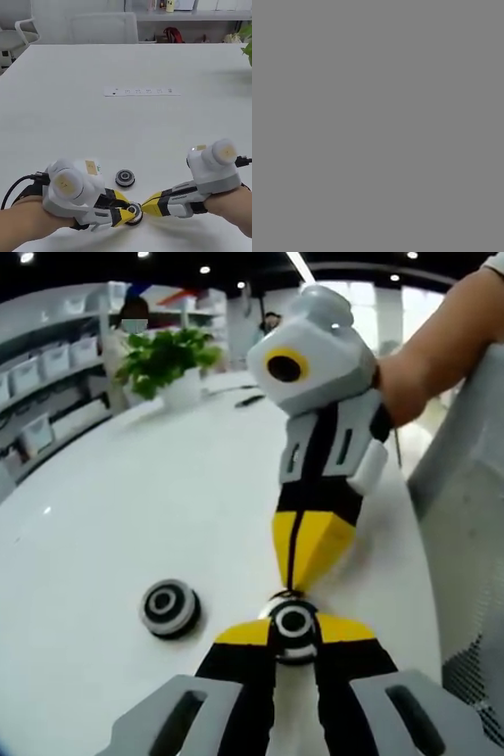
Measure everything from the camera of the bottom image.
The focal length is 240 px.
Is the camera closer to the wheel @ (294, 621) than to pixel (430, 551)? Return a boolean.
True
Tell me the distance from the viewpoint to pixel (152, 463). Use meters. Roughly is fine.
I'd estimate 0.39 meters.
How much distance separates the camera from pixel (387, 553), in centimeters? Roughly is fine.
That's 16 centimeters.
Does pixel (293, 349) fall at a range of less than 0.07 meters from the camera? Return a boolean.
False
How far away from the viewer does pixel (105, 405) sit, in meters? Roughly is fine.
Roughly 2.11 meters from the viewpoint.
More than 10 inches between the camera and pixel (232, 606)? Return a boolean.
False
